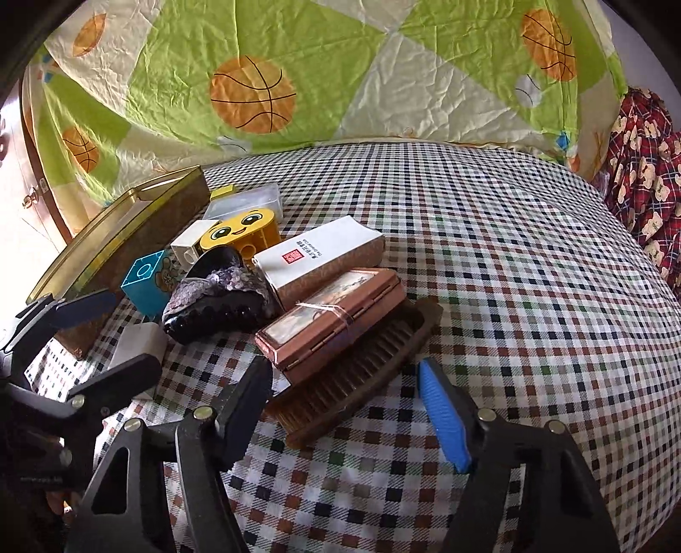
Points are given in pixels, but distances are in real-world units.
How far is the point at (464, 459) to the point at (313, 75)? 47.1 centimetres
From this vantage point, how far off is the point at (313, 75)? 30.5 centimetres
For this image, determine the depth of the point at (307, 252). 15.8 centimetres
From where this photo was taken, how far away is the point at (202, 102)? 32.3 centimetres
Depth estimate for the point at (543, 236), please. 19.2 centimetres
Give an estimate of the distance between the point at (202, 102) and the point at (495, 272). 51.2 centimetres
Is the point at (442, 349) at less than 30 centimetres from the camera? True or false? True
Roughly how far is the point at (543, 236) from the point at (442, 349) in the actual scene? 17.3 centimetres
